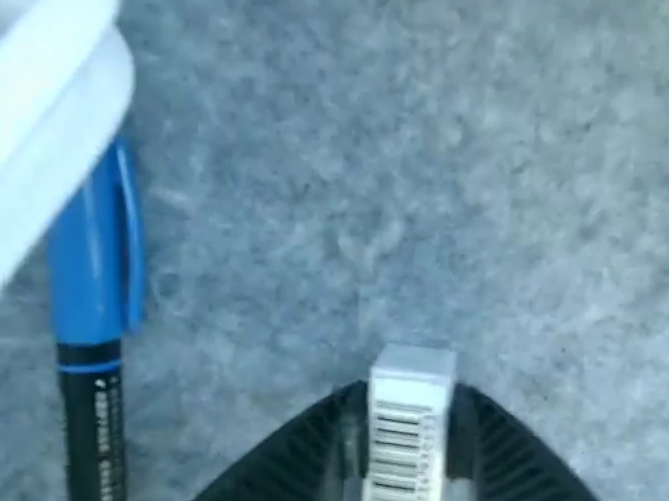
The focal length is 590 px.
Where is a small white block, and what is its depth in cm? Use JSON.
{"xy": [410, 434], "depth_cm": 11.3}
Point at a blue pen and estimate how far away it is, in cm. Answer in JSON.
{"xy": [95, 283], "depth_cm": 10.9}
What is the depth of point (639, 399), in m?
0.128
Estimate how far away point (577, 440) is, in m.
0.131
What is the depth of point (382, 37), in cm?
10.9
